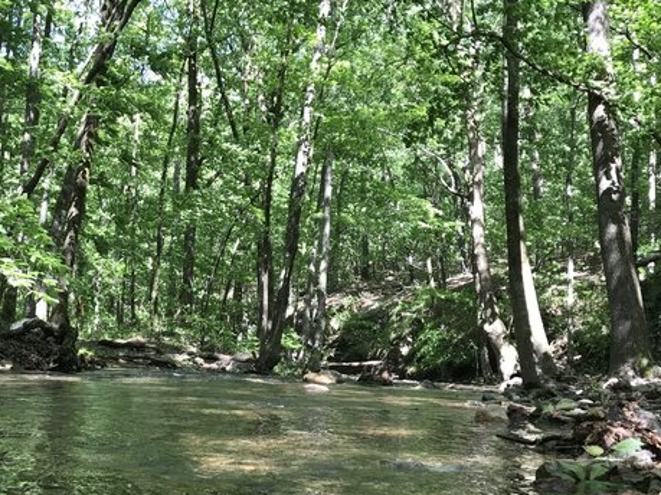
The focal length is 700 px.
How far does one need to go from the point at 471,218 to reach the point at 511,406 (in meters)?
10.4

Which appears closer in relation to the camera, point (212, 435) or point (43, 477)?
point (43, 477)

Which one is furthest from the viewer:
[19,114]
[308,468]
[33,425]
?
[19,114]

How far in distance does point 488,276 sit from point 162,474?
47.5 ft

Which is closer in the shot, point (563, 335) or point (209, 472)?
point (209, 472)

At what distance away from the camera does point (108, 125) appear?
18140 millimetres

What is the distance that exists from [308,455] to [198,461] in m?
0.96

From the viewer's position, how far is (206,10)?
25.5 metres

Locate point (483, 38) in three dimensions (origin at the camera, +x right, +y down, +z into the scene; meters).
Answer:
(2.21, -3.09, 10.86)

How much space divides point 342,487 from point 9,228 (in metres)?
9.68

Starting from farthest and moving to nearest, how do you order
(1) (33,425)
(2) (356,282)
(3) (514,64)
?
(2) (356,282)
(3) (514,64)
(1) (33,425)

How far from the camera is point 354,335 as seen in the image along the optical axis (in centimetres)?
2732

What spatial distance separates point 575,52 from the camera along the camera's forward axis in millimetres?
11174

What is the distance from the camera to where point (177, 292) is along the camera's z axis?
30.6 meters

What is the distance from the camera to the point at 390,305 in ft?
89.3

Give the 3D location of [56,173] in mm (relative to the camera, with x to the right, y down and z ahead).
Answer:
(-8317, -2263, 20521)

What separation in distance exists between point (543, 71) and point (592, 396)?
15.8 feet

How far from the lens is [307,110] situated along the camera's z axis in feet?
66.6

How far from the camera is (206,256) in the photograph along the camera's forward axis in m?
32.2

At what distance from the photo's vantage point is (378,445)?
19.7ft

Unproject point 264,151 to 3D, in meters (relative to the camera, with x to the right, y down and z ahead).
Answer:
(-2.13, -3.02, 22.14)

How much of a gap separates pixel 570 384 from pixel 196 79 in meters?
19.0

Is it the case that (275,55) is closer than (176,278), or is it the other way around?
(275,55)
